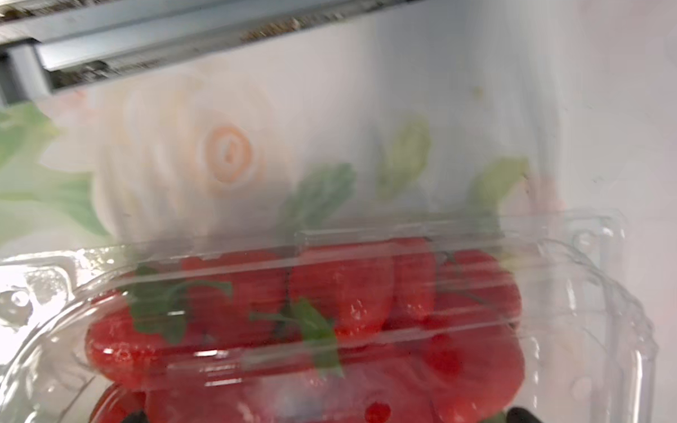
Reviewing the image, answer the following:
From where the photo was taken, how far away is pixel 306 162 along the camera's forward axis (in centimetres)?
17.2

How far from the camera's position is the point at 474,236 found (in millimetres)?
202

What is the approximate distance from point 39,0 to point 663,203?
0.343 metres

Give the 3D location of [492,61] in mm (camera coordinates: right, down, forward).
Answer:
(78, -71, 193)

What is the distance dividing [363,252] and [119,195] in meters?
0.108

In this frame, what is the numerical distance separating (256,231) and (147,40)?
0.287ft

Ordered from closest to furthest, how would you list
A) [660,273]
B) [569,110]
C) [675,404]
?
[569,110], [660,273], [675,404]

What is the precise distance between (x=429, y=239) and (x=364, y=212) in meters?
0.038

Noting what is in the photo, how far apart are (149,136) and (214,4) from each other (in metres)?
0.061

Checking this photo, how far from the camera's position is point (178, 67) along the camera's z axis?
15.3 centimetres

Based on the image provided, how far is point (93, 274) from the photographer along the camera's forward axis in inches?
5.97

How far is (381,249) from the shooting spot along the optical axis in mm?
182

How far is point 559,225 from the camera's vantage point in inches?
8.54

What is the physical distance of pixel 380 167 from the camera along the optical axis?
183mm

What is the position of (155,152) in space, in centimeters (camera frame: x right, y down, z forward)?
(-7.6, -2.3, 15.3)

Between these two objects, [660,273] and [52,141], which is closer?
[52,141]

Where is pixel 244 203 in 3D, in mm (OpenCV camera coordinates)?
(-42, -3, 166)

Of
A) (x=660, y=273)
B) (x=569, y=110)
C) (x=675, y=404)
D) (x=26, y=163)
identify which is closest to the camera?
(x=26, y=163)

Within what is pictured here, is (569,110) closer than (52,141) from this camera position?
No

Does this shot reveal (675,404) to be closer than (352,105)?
No

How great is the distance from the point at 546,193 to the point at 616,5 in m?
0.104

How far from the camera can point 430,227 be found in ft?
0.637

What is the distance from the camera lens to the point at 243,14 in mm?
162
